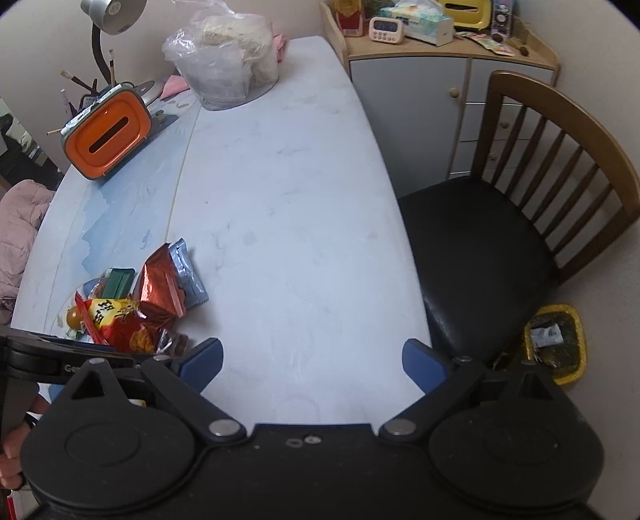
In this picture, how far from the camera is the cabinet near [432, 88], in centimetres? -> It's about 57.3 cm away.
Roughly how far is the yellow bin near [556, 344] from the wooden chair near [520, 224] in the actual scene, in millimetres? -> Close to 410 mm.
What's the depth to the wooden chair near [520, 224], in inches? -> The camera is 25.1 in from the wooden chair near [520, 224].
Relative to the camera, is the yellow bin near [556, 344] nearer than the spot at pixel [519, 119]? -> No.
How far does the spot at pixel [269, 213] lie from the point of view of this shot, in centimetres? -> Close to 36.9 cm.
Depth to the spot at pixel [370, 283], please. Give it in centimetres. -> The spot at pixel [370, 283] sits about 30.4 cm away.
